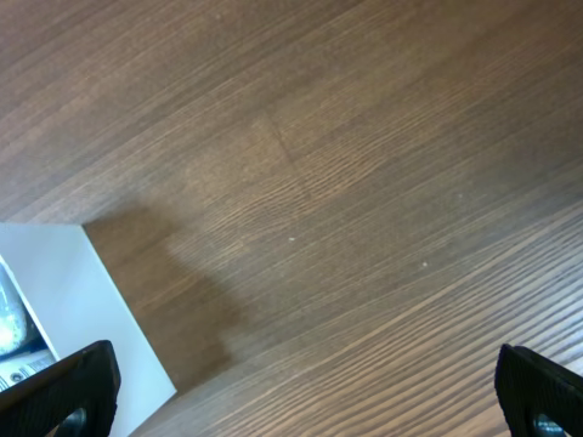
left or right of the gripper, the container at pixel (49,308)? Tell me briefly. Left, judging by the image.
From the fingertips, how far forward (along the gripper axis) is the container at pixel (49,308), in m? Tell me briefly. 0.159 meters.
